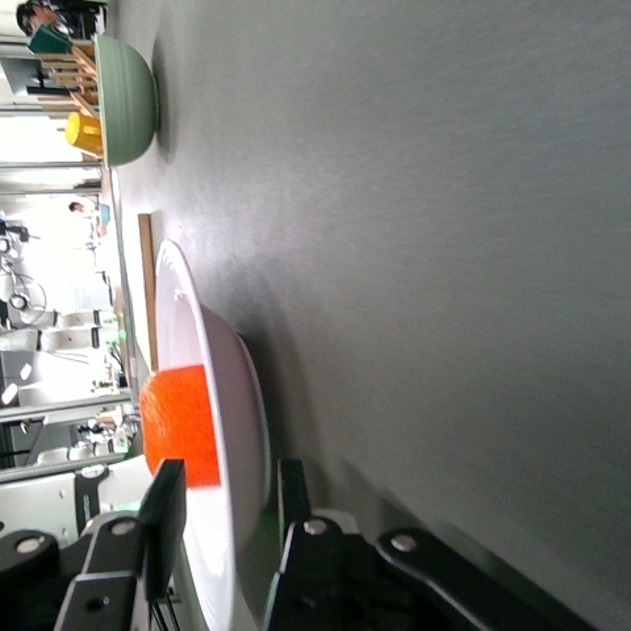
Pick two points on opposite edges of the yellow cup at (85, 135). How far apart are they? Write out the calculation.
Physical size ≈ 6.5 cm
Edge pixels: (81, 149), (92, 117)
Apparent size = √((92 − 81)² + (149 − 117)²) = 34 px
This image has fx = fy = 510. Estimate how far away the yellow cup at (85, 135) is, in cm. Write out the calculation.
Depth = focal length × physical size ÷ apparent size = 510 × 6.5 ÷ 34 = 97.5 cm
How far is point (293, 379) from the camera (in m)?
0.216
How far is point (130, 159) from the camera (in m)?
0.548
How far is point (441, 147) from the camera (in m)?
0.111
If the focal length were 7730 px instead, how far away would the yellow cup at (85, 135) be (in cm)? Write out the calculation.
Depth = focal length × physical size ÷ apparent size = 7730 × 6.5 ÷ 34 = 1477.8 cm
